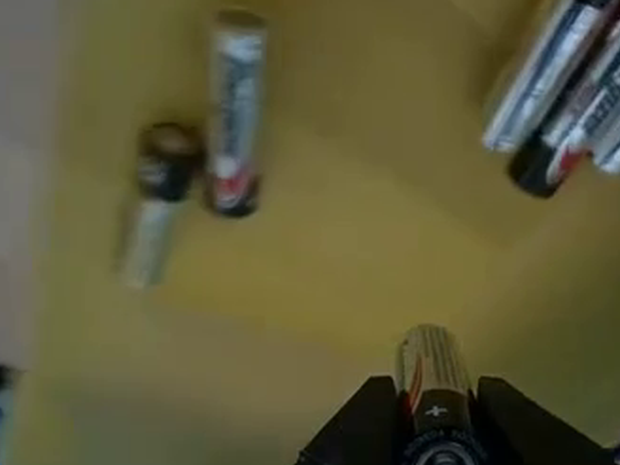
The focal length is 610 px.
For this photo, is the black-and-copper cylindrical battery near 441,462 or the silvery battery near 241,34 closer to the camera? The black-and-copper cylindrical battery, I think.
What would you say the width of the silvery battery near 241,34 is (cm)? I'd put it at 1.1 cm.
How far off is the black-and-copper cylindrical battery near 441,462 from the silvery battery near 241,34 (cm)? My estimate is 9.5 cm.
